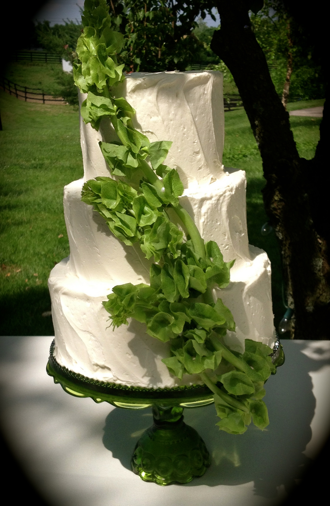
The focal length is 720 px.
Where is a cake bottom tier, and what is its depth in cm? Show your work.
Location: (133, 340)
Opposite edges: (56, 339), (270, 310)
Span in the image = sqrt((270 - 56)^2 + (339 - 310)^2) = 216 px
Physical span: about 25.0 cm
Depth = focal length * physical span / span in the image = 720 * 25.0 / 216 = 83.3 cm
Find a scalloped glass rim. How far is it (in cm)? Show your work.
Location: (135, 392)
Opposite edges: (54, 382), (281, 364)
Span in the image = sqrt((281 - 54)^2 + (382 - 364)^2) = 228 px
Physical span: about 25.7 cm
Depth = focal length * physical span / span in the image = 720 * 25.7 / 228 = 81.2 cm
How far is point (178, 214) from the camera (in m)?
0.787
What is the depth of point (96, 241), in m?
0.833
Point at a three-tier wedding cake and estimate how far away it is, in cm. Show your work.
Location: (122, 263)
Opposite edges: (117, 382), (198, 73)
Span in the image = sqrt((198 - 117)^2 + (382 - 73)^2) = 319 px
Physical span: about 36.7 cm
Depth = focal length * physical span / span in the image = 720 * 36.7 / 319 = 82.8 cm
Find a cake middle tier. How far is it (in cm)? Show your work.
Location: (130, 260)
Opposite edges: (70, 248), (244, 213)
Span in the image = sqrt((244 - 70)^2 + (248 - 213)^2) = 177 px
Physical span: about 20.6 cm
Depth = focal length * physical span / span in the image = 720 * 20.6 / 177 = 83.8 cm
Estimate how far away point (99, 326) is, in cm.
82.6
